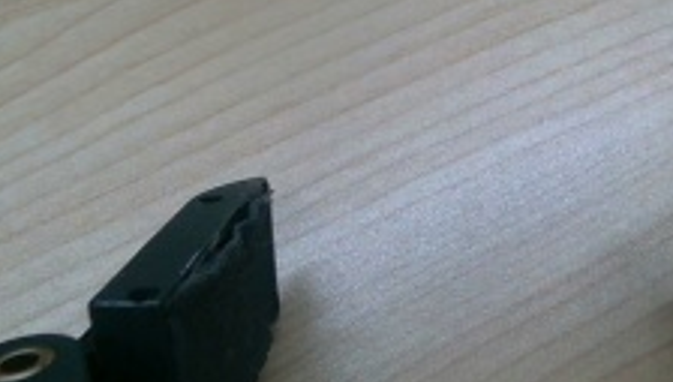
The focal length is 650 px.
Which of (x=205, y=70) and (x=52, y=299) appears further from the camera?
(x=205, y=70)

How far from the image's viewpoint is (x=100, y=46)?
142mm

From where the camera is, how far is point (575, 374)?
0.317ft

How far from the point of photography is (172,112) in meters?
0.131

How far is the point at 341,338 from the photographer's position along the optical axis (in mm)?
105

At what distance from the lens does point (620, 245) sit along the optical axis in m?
0.106

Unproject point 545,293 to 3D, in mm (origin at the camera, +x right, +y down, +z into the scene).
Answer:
(34, 17, 104)

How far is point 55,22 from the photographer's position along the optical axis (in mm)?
147

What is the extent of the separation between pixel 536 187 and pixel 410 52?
0.039 metres

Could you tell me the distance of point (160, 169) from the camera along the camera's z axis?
0.125m

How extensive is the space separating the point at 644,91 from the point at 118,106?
10.3 cm

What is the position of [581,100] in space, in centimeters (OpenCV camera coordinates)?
(4.8, -1.7, 12.1)

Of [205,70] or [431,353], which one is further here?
[205,70]

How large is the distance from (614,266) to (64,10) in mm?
124

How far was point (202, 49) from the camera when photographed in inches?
5.45

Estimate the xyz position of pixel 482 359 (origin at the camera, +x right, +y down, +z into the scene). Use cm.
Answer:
(2.3, 2.6, 10.0)

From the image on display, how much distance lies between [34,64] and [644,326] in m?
0.127

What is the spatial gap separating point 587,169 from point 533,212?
0.014 meters

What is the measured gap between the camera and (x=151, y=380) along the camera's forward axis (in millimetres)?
68
